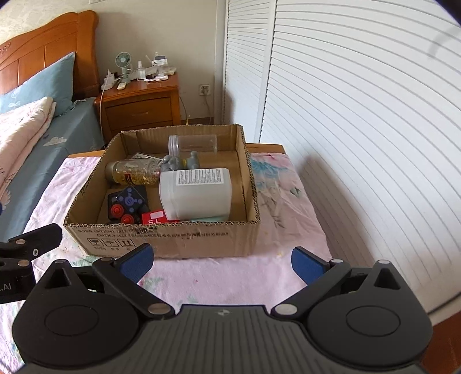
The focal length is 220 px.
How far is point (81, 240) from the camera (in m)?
0.242
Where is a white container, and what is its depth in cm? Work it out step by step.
Position in the image: (194, 194)
Endpoints: (159, 194), (231, 194)
Apparent size = 231 - 159 = 72 px
Actual size ≈ 8.5 cm
Depth = focal length · actual size / apparent size = 220 · 8.5 / 72 = 26.0 cm
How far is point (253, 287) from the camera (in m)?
0.257
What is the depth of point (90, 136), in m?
0.921
